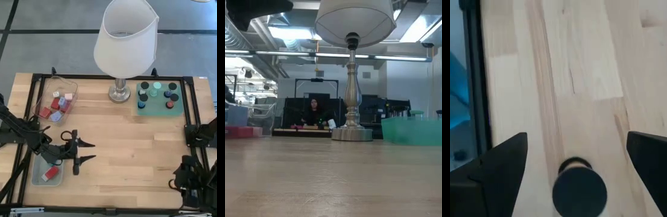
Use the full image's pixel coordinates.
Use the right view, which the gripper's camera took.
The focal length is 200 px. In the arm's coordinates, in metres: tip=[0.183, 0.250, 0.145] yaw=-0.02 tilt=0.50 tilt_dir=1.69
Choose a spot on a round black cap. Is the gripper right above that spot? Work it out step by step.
Round black cap: at (579, 190)
Spot straight below the gripper: (578, 137)
Gap right in the image ≈ 0.001 m
Gap up in the image ≈ -0.042 m
Image right, in the arm's axes = (cos(yaw), sin(yaw)) = (cos(-0.02), sin(-0.02)) = (1.000, -0.020)
Image up, in the arm's axes = (-sin(yaw), cos(yaw)) = (0.020, 1.000)
Move = gap right × image right + gap up × image up = 0.001 × (1.000, -0.020) + (-0.042) × (0.020, 1.000) = (0.000, -0.042) m
Target = tip + move = (0.183, 0.250) + (0.000, -0.042) = (0.183, 0.208) m
Length of the move = √(0.000² + (-0.042)²) = 0.042 m
Lined up (within 0.02 m)? 0.042 ≥ 0.02, so no
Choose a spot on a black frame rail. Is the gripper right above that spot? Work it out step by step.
Black frame rail: at (473, 72)
Spot straight below the gripper: (578, 137)
Gap right in the image ≈ -0.153 m
Gap up in the image ≈ 0.093 m
Image right, in the arm's axes = (cos(yaw), sin(yaw)) = (cos(-0.02), sin(-0.02)) = (1.000, -0.020)
Image up, in the arm's axes = (-sin(yaw), cos(yaw)) = (0.020, 1.000)
Move = gap right × image right + gap up × image up = -0.153 × (1.000, -0.020) + 0.093 × (0.020, 1.000) = (-0.151, 0.096) m
Target = tip + move = (0.183, 0.250) + (-0.151, 0.096) = (0.032, 0.346) m
Length of the move = √((-0.151)² + 0.096²) = 0.179 m
Lined up (within 0.02 m)? 0.179 ≥ 0.02, so no
